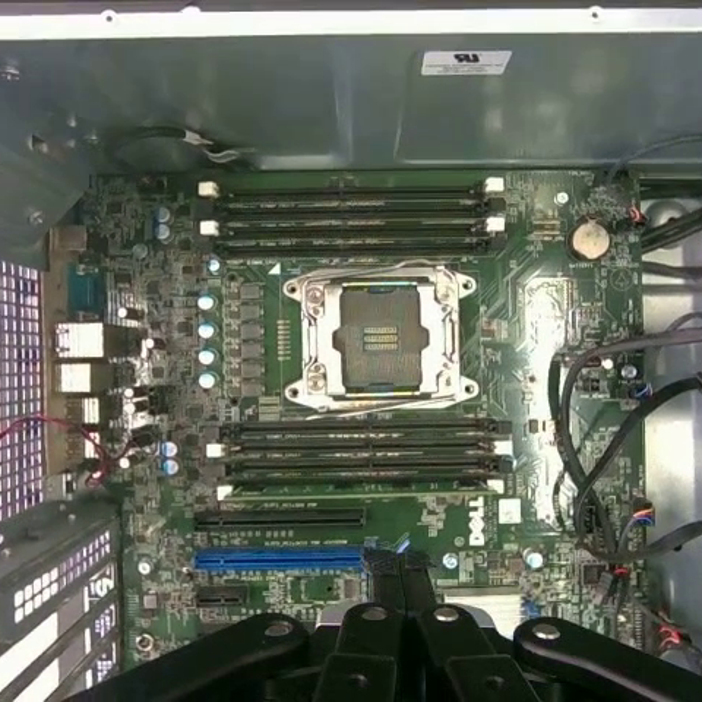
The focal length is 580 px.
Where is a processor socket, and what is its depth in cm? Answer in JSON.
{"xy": [380, 344], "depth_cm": 31.2}
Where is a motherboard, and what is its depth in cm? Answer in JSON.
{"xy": [309, 354], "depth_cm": 31.2}
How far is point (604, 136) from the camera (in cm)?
27.4
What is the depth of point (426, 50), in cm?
19.3
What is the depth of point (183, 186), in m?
0.31
